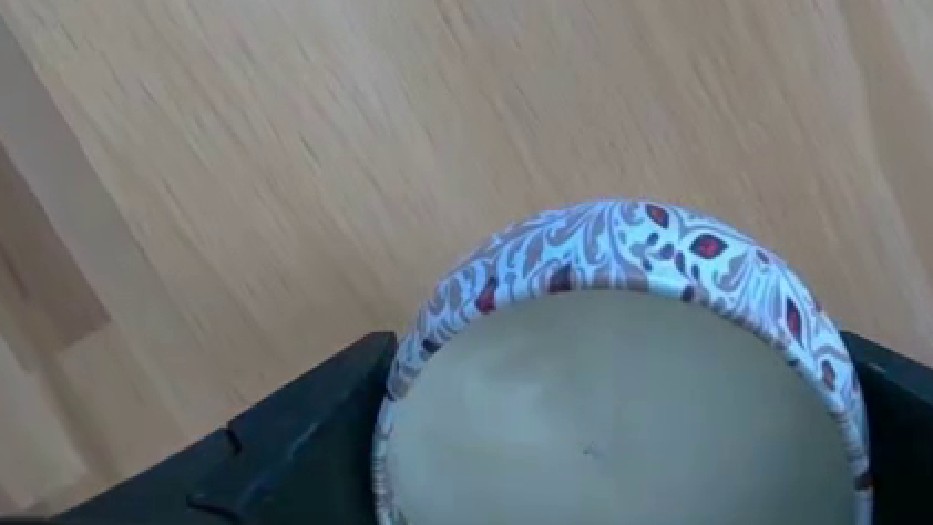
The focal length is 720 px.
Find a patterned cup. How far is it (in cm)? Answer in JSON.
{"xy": [621, 424], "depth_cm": 8.6}
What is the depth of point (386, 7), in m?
0.14
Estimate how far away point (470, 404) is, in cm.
8.7
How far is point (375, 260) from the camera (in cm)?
14.0
